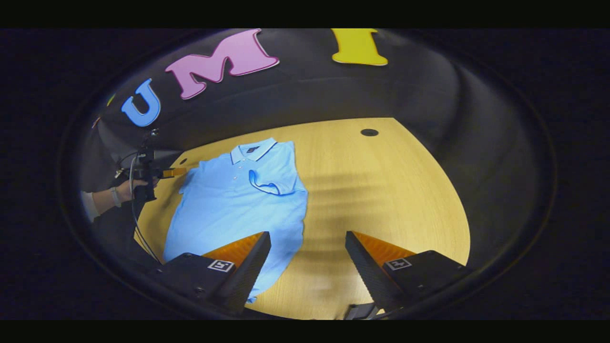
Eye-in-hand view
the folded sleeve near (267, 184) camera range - 36 centimetres
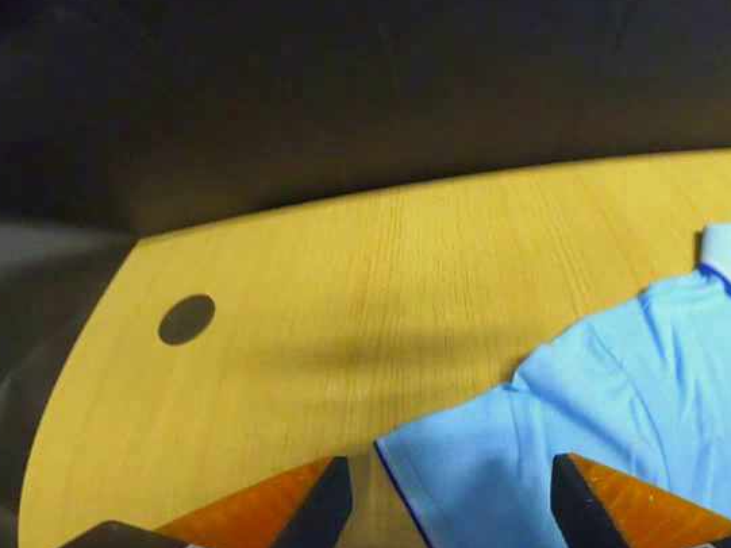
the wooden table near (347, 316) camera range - 27 centimetres
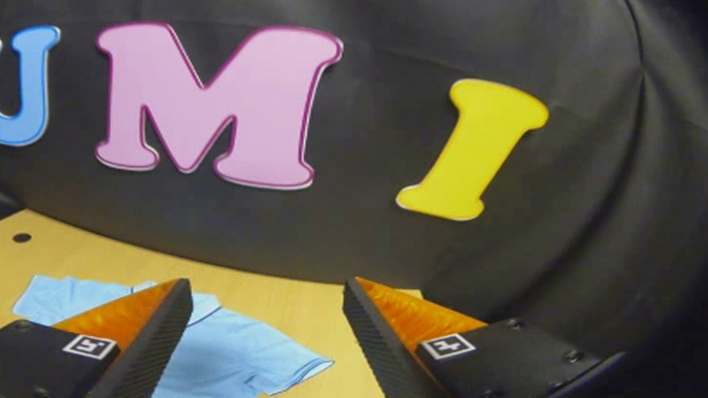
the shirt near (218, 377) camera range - 41 centimetres
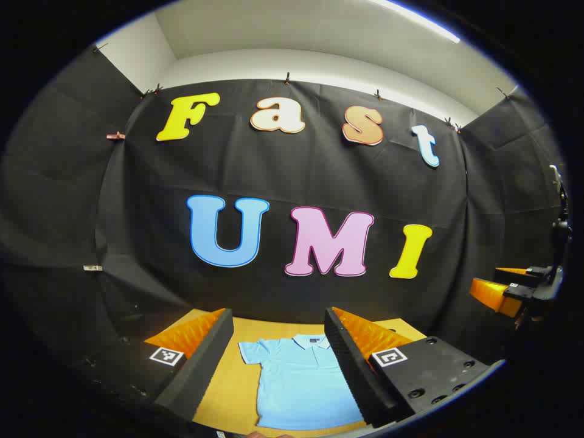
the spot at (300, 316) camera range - 82 centimetres
